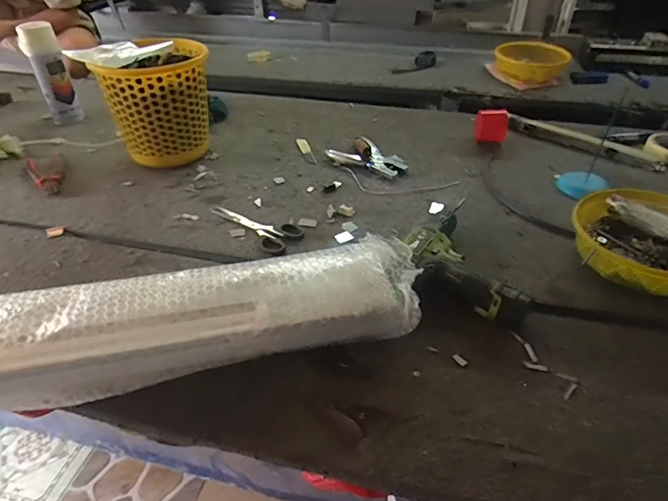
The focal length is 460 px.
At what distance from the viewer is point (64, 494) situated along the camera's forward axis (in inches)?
55.99

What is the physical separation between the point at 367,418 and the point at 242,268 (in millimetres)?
218

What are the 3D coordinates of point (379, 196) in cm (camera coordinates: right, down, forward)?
(7.8, -9.3, 79.8)

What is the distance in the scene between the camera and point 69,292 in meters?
0.501

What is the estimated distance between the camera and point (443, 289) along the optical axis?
59.2 cm

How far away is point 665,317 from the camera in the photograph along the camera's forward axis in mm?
566

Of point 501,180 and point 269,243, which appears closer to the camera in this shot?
point 269,243

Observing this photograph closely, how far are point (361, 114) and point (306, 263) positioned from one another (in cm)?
61.2

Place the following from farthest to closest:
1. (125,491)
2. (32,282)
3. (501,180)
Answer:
1. (125,491)
2. (501,180)
3. (32,282)

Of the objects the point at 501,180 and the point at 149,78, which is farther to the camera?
the point at 501,180

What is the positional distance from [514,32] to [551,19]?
187 millimetres

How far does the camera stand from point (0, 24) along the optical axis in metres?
1.312

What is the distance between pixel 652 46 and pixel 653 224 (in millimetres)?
1112

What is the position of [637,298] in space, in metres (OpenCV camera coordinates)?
(0.383, 0.061, 0.583)

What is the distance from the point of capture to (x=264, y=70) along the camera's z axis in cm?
162.1

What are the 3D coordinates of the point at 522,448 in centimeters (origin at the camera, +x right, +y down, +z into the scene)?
(18.4, 19.4, 45.3)

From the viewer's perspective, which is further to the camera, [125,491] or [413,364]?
[125,491]

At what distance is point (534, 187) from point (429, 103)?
2.556 ft

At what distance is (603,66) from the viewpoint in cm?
144.4

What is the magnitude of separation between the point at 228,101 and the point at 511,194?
2.243 ft

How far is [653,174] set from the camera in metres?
0.871

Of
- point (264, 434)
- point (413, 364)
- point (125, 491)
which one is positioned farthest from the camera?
point (125, 491)

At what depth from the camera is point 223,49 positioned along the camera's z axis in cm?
159.8
